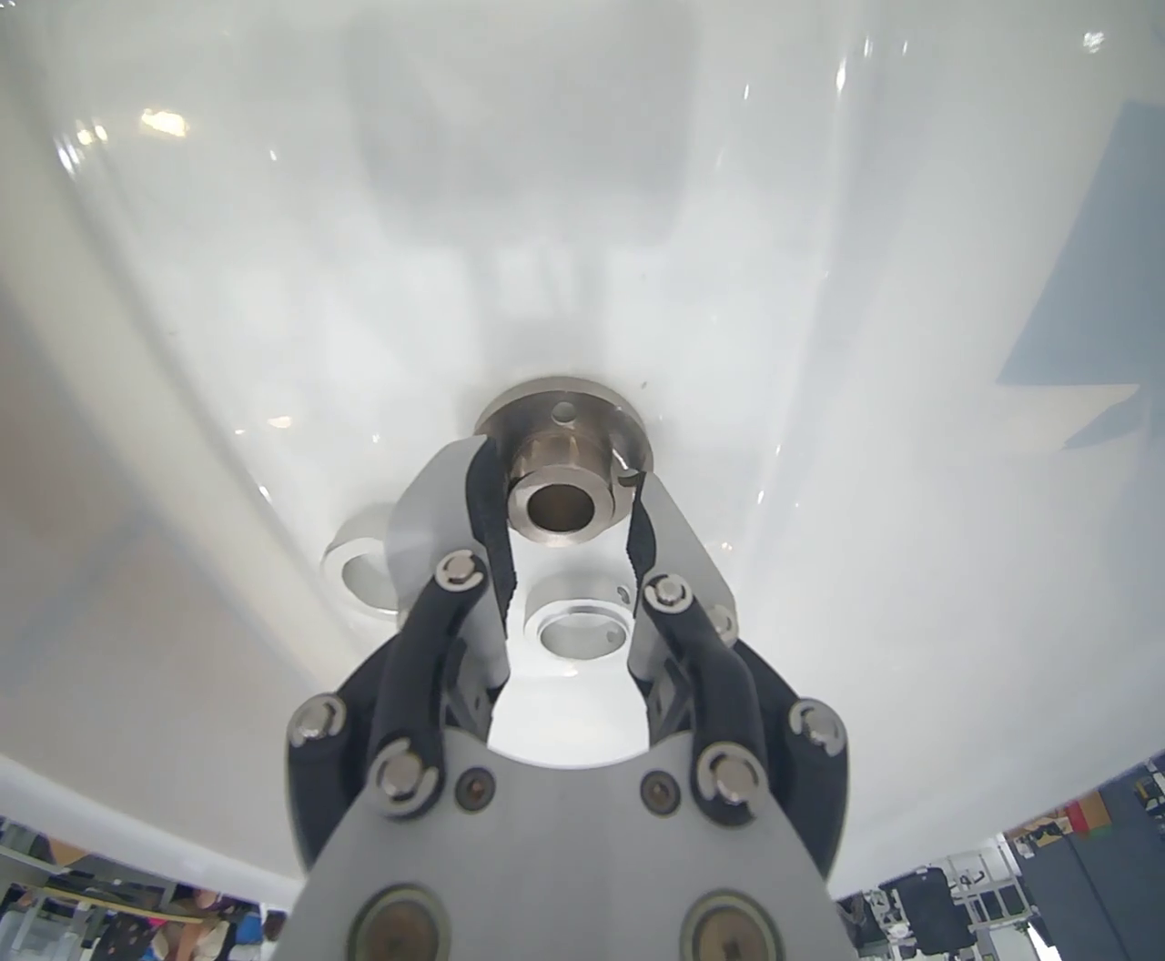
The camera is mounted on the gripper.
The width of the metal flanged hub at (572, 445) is 4.1 centimeters.
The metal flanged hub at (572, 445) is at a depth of 11.6 centimeters.
